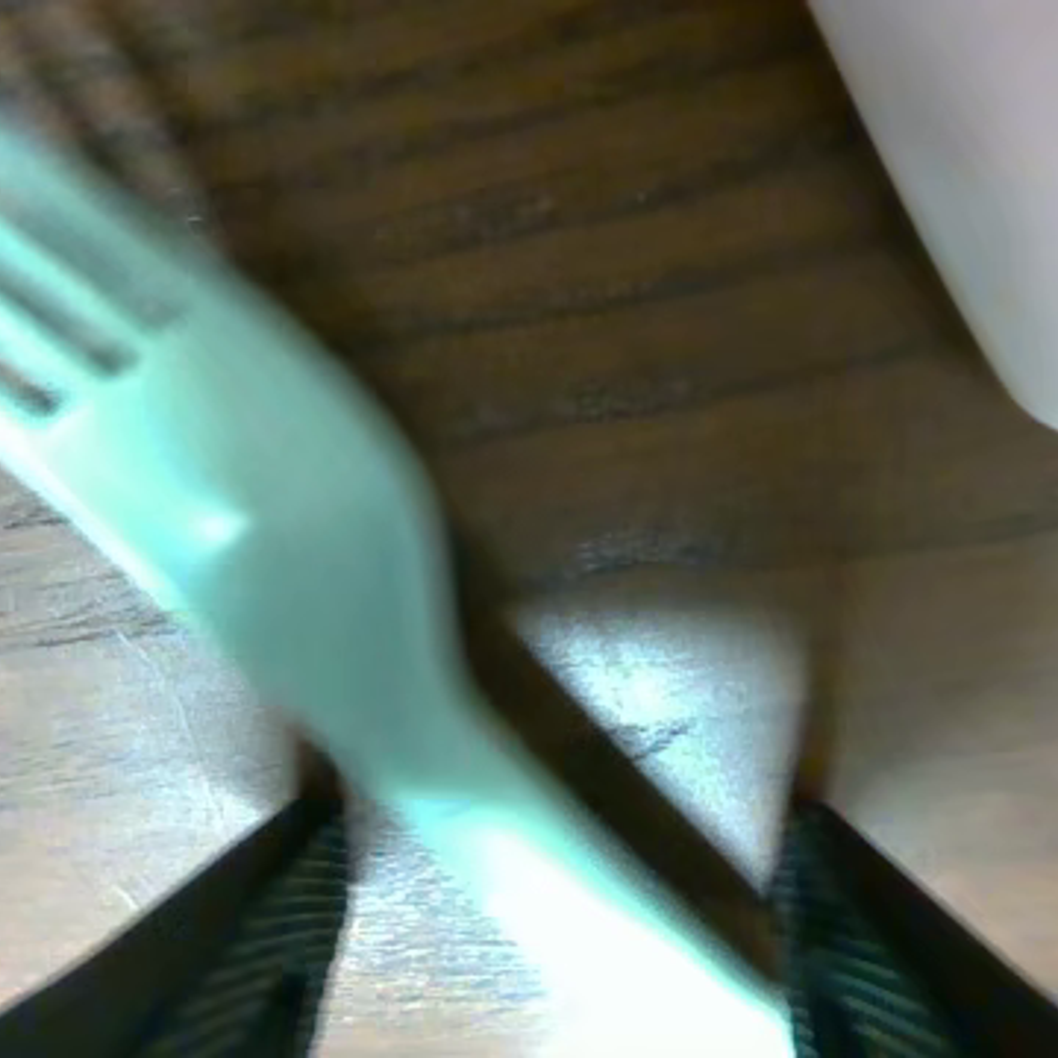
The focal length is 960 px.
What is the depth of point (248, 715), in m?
0.089
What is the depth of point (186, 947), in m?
0.068
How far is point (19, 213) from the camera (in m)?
0.067
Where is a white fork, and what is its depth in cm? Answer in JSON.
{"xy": [163, 401], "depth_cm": 6.8}
